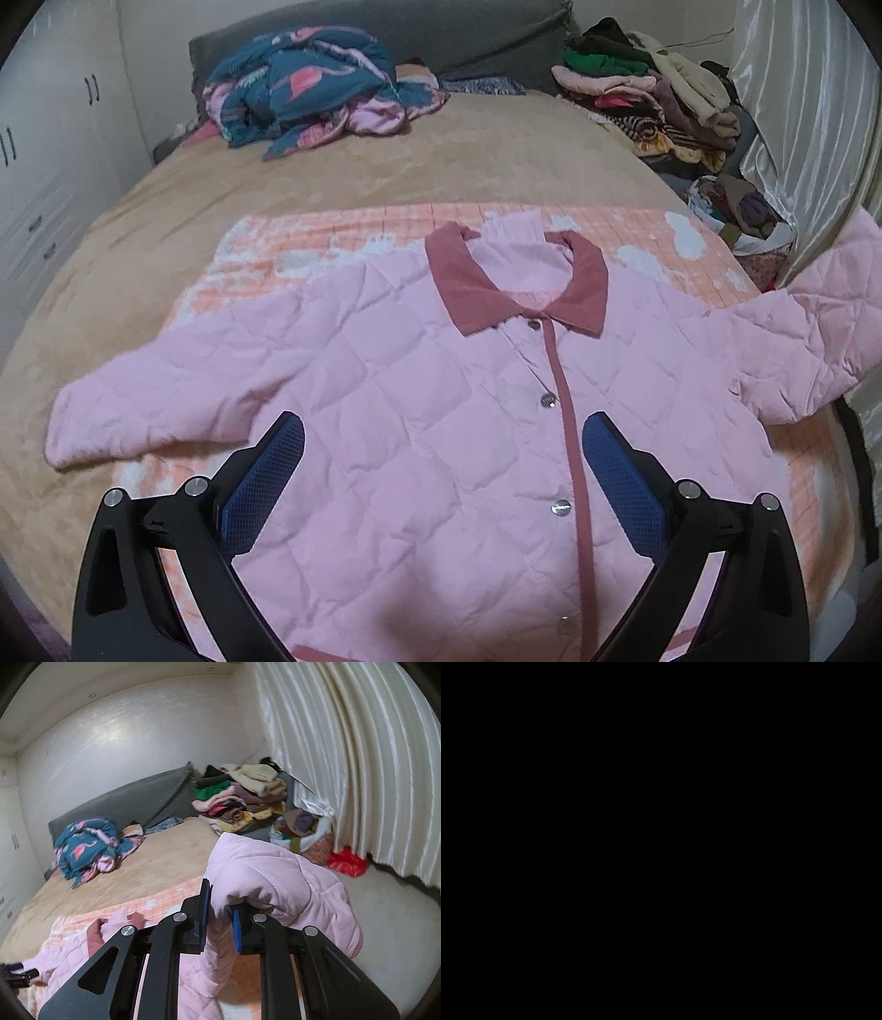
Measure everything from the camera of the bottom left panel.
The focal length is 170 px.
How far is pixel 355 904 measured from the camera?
2.597ft

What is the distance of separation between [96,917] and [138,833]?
1.249 m

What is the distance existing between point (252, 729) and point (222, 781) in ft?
3.568

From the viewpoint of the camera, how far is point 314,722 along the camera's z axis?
95.0cm

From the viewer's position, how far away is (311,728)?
104.3 centimetres

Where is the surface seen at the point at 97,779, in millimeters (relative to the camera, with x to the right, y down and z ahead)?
(-1612, -838, 1701)

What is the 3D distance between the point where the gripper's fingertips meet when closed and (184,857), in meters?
0.819

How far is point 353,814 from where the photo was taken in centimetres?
93.6

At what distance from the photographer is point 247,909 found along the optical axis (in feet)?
0.284

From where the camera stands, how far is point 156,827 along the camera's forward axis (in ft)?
5.691

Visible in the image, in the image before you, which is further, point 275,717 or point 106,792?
point 106,792

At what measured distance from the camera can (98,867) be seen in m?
0.969

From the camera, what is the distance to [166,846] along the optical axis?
119.1 centimetres

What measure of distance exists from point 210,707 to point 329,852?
2342 mm

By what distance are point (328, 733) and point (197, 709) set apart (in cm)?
178.1

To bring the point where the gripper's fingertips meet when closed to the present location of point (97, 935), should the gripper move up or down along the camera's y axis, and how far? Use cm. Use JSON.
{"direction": "down", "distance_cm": 27.0}

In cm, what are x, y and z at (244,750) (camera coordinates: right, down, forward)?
(36.5, -131.8, 214.2)

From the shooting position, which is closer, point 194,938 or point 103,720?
point 194,938

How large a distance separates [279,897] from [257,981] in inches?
10.54

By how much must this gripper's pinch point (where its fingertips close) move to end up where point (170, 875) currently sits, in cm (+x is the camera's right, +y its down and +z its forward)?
(-23.0, 11.8, 63.9)

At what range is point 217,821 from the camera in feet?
4.970

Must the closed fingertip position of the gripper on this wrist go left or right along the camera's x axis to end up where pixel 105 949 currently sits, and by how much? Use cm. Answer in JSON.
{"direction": "left", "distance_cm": 4.8}

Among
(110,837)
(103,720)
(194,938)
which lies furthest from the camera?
(103,720)

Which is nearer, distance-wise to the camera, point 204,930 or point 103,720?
point 204,930

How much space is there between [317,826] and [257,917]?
1.312 meters

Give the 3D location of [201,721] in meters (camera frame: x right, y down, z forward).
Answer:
(-0.249, -1.655, 1.874)

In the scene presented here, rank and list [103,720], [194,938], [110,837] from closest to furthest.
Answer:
[194,938] → [110,837] → [103,720]
